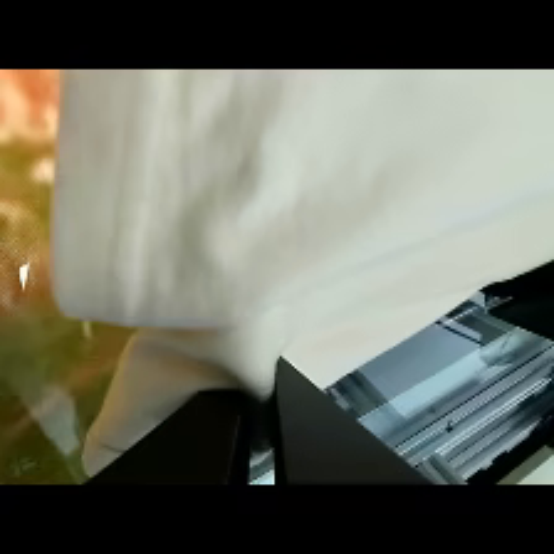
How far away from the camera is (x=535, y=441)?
72.4 cm

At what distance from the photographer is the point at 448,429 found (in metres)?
0.489

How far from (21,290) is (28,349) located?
28 mm

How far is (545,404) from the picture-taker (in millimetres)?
652

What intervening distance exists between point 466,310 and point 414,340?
0.045 m

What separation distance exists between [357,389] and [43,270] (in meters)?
0.247

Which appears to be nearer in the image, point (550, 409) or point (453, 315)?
point (453, 315)

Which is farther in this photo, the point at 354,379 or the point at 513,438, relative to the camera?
the point at 513,438

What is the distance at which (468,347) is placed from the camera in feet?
1.398

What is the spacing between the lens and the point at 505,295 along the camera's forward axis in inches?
16.63

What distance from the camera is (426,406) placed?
454mm

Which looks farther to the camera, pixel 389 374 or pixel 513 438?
pixel 513 438

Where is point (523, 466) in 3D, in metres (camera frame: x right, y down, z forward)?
(0.331, 0.224, 0.742)

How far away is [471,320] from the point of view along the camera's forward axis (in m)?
0.424

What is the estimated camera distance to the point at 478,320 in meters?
0.428

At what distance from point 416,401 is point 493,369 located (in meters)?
0.099

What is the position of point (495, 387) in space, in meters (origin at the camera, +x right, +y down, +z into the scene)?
(0.210, 0.088, 0.524)

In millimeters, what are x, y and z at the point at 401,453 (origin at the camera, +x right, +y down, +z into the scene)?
(112, 130, 462)

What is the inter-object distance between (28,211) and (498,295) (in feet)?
1.135

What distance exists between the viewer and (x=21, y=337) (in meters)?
0.204
